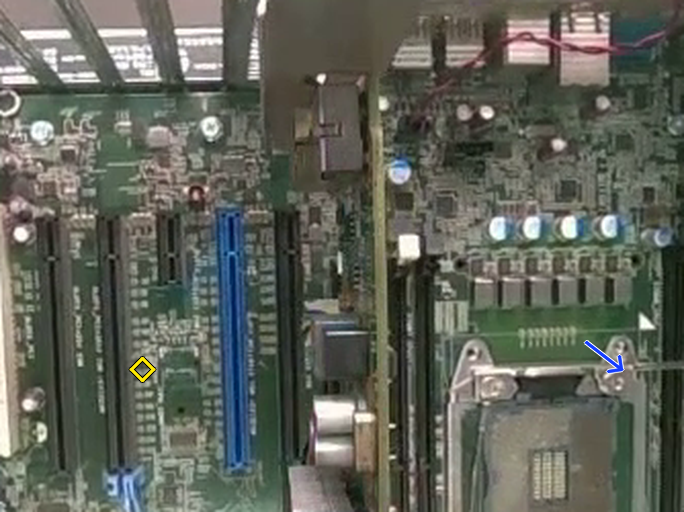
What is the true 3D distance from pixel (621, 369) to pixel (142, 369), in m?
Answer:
0.175 m
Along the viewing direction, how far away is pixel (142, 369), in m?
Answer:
0.279 m
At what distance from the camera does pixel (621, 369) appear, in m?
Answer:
0.301 m
